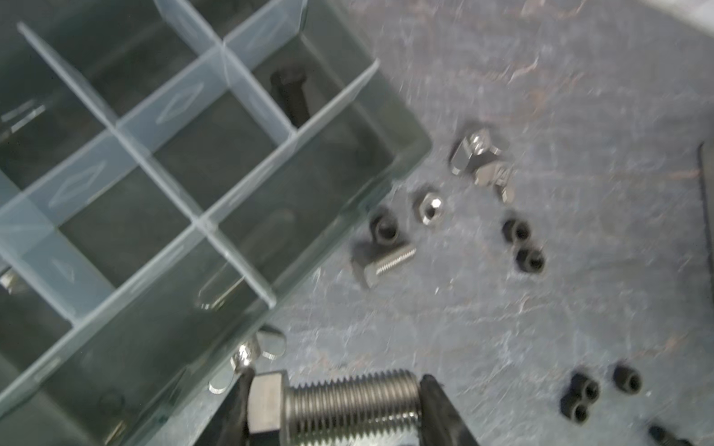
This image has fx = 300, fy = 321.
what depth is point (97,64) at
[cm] 18.9 cm
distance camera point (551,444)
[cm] 29.7 cm
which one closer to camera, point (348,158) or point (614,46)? Point (348,158)
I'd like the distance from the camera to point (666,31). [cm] 36.5 cm
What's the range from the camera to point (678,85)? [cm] 36.6 cm
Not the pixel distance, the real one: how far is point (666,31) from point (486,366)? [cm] 41.1 cm
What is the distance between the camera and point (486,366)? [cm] 27.9 cm
